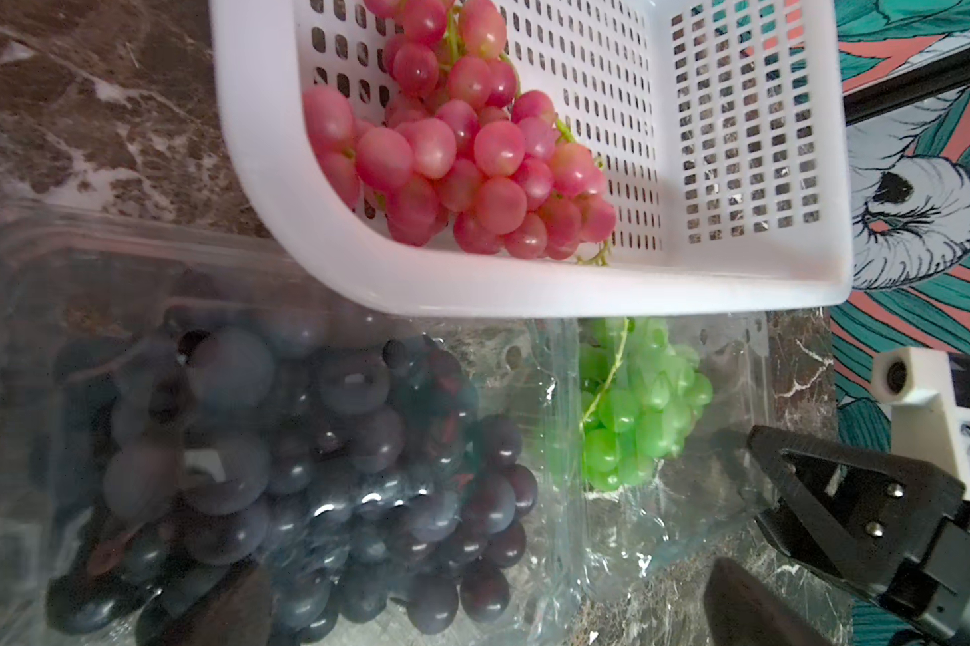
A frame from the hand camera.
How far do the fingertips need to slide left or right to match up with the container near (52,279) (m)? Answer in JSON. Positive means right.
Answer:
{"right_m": -0.13}
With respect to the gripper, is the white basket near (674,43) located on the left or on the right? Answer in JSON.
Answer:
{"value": "right"}
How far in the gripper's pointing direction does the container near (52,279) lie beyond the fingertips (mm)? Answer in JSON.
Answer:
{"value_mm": 68}
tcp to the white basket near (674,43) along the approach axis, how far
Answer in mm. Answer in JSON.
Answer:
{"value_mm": 328}
